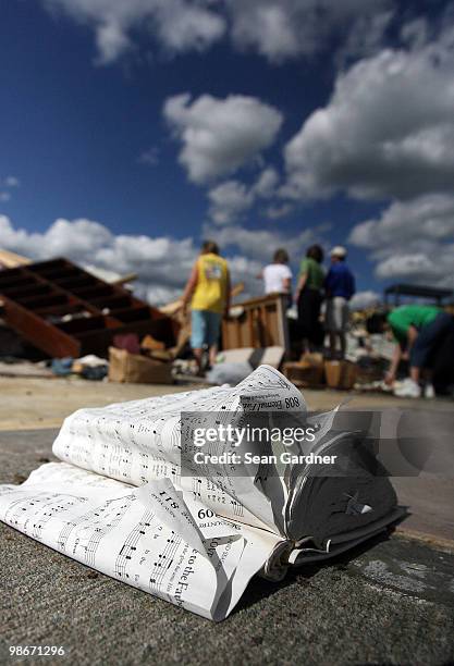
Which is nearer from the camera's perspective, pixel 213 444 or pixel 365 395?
pixel 213 444

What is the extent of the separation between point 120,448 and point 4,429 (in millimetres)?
1493

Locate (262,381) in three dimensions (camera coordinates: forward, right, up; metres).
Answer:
(1.15, 0.09, -0.12)

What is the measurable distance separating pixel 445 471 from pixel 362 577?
1021mm

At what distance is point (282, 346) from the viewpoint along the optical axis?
629cm

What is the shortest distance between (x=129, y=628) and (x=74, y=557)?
28cm

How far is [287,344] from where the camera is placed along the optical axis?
6391 mm

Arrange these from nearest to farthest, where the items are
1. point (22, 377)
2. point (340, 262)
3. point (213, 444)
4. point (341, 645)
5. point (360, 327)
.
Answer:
1. point (341, 645)
2. point (213, 444)
3. point (22, 377)
4. point (340, 262)
5. point (360, 327)

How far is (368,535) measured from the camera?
1173 millimetres

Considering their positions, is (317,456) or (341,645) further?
(317,456)

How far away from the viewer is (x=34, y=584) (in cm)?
90

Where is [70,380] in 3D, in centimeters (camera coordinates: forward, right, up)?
(531, -181, -55)

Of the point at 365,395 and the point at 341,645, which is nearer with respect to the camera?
the point at 341,645

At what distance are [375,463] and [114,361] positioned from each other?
14.8 ft

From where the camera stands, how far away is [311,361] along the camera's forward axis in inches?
236

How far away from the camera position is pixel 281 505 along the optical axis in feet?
3.18

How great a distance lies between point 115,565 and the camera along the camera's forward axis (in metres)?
0.93

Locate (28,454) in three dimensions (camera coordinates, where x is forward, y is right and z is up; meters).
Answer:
(1.90, -0.82, -0.50)

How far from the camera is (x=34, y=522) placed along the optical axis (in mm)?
1112

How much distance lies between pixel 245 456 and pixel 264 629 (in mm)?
313

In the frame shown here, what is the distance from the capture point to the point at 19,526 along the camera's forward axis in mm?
1133

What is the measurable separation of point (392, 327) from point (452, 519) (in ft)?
15.7

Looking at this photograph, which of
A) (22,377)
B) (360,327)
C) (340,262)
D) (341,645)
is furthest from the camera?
(360,327)
